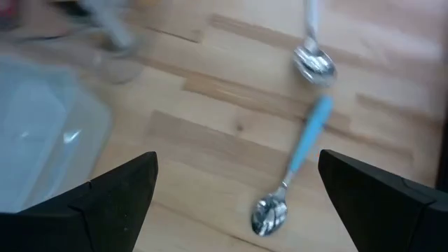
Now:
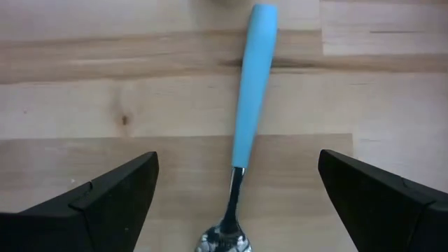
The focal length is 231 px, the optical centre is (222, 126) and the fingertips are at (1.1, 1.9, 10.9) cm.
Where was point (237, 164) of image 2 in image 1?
[292, 170]
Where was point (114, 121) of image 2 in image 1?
[234, 127]
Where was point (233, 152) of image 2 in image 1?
[291, 163]
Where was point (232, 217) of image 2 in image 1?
[280, 194]
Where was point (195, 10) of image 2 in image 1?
[290, 86]
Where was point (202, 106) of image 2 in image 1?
[280, 135]
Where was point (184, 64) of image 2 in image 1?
[276, 110]
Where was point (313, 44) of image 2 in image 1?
[344, 122]
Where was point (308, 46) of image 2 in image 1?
[341, 122]
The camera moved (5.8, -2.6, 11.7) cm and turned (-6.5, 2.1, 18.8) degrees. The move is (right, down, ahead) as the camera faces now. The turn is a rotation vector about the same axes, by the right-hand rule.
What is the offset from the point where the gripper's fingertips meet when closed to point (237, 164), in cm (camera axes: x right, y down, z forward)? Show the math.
In image 1: (292, 170)
Lens distortion: small
With the camera's turn undone = (292, 170) rotated by (6.5, -2.1, -18.8) degrees = (288, 121)
Parallax in x = 288 - 237 = 51 px
Pixels from centre = 288 - 222 = 66 px
Depth = (focal length * move right - pixels from centre * move ahead) / parallax = (231 * 5.8 - 66 * 11.7) / 51 = (1339.8 - 772.2) / 51 = 567.6 / 51 = 11.1 cm
Right of the camera = (x - centre x) * depth / focal length = (237 - 222) * 11.1 / 231 = 0.7 cm
Down from the camera = (y - centre y) * depth / focal length = (164 - 126) * 11.1 / 231 = 1.8 cm
Offset = (right, down, depth) - fingertips = (0.7, 1.8, 11.1) - (1.1, 1.9, 10.9) = (-0.4, -0.1, 0.2) cm
Between the fingers? yes
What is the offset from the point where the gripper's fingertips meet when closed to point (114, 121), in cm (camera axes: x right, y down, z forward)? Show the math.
In image 1: (234, 127)
Lens distortion: small
With the camera's turn undone = (234, 127) rotated by (6.5, -2.1, -18.8) degrees = (221, 99)
Parallax in x = 221 - 114 = 107 px
Pixels from centre = 221 - 222 = -1 px
Depth = (focal length * move right - pixels from centre * move ahead) / parallax = (231 * 5.8 - (-1) * 11.7) / 107 = (1339.8 - (-11.7)) / 107 = 1351.5 / 107 = 12.6 cm
Right of the camera = (x - centre x) * depth / focal length = (114 - 222) * 12.6 / 231 = -5.9 cm
Down from the camera = (y - centre y) * depth / focal length = (121 - 126) * 12.6 / 231 = -0.3 cm
Offset = (right, down, depth) - fingertips = (-5.9, -0.3, 12.6) - (1.1, 1.9, 10.9) = (-7.0, -2.2, 1.7) cm
Between the fingers? no
